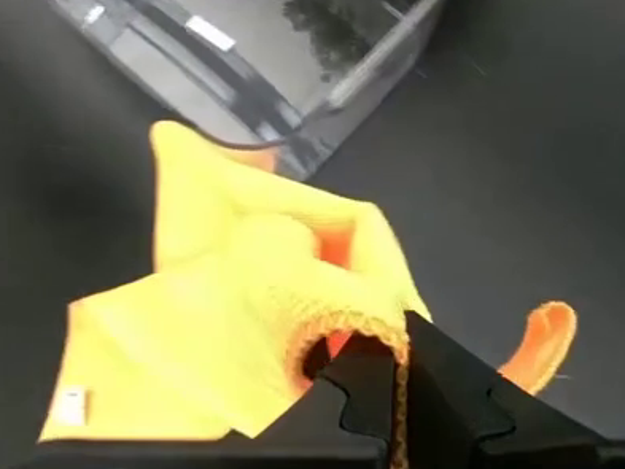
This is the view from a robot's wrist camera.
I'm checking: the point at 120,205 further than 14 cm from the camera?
Yes
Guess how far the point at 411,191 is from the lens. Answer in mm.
319
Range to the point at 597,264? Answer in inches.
11.9
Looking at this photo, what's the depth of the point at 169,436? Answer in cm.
29.8
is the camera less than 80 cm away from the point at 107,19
Yes
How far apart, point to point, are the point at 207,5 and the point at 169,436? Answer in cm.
27.4
